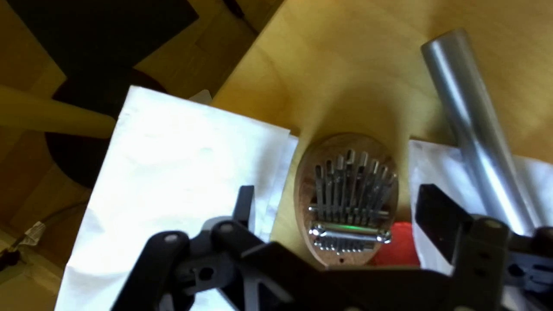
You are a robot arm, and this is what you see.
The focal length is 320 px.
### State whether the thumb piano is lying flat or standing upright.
Lying flat.

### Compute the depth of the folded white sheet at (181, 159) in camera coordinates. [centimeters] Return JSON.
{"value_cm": 16.3}

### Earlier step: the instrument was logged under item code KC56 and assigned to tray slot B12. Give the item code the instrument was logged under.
The instrument was logged under item code KC56.

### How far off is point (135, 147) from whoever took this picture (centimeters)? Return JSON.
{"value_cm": 16.1}

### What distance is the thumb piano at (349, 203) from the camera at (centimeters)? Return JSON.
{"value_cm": 15.2}

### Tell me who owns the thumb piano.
Can't tell from the photo.

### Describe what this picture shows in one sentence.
A small wooden thumb piano with metal tines sits on a wooden table beside white sheets and a metal tube, with black gripper fingers in the foreground.

